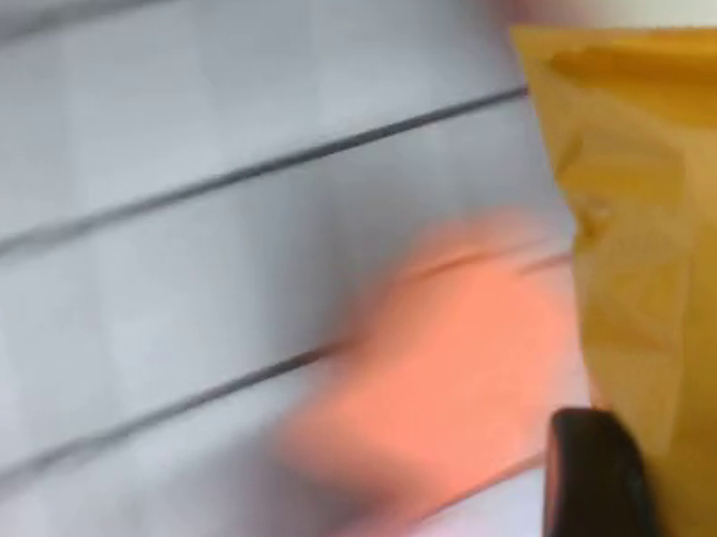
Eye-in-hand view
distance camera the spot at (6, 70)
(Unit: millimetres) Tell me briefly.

It's about 221 mm away.

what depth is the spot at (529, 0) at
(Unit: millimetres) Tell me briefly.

Roughly 251 mm from the viewpoint.

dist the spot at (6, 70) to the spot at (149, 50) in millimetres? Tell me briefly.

About 28 mm apart.

